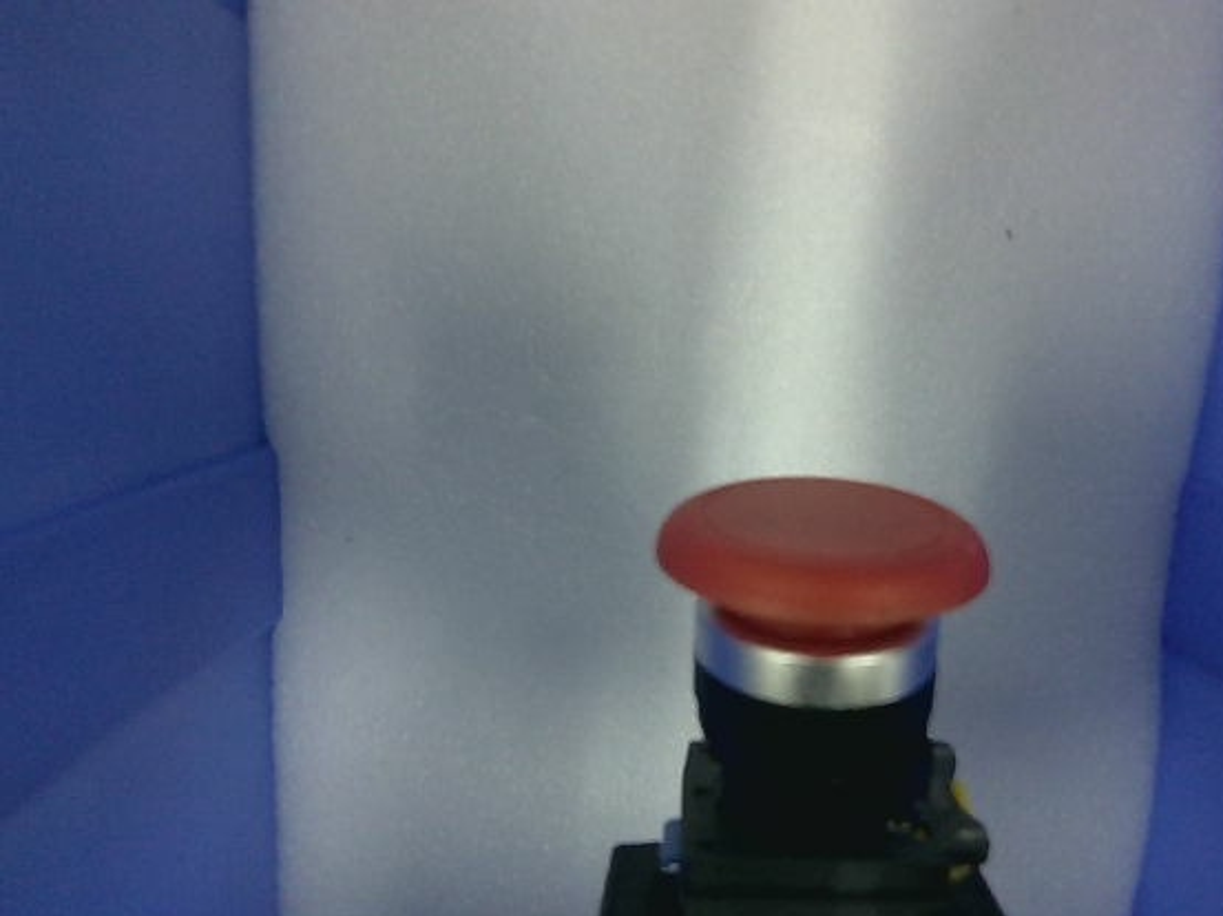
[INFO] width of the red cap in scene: 4 centimetres
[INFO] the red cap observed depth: 12 centimetres
